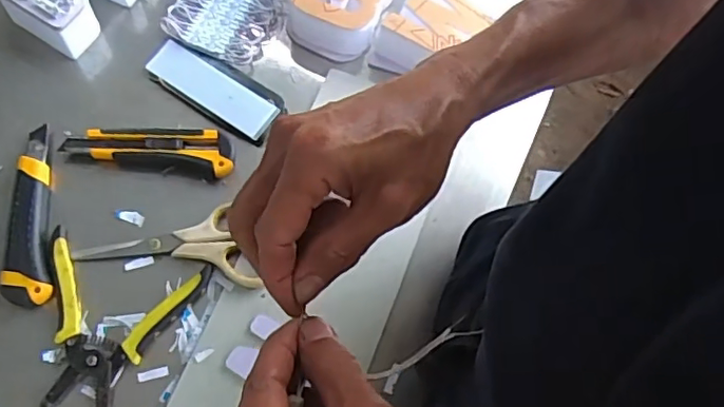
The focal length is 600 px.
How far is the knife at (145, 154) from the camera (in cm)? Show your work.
Opposite edges: (65, 137), (234, 164)
True span across the line of sight: about 15.8 cm
Span in pixels = sqrt((234 - 65)^2 + (164 - 137)^2) = 171 px
Distance from the camera = focal length * true span / span in pixels = 600 * 15.8 / 171 = 55.4 cm
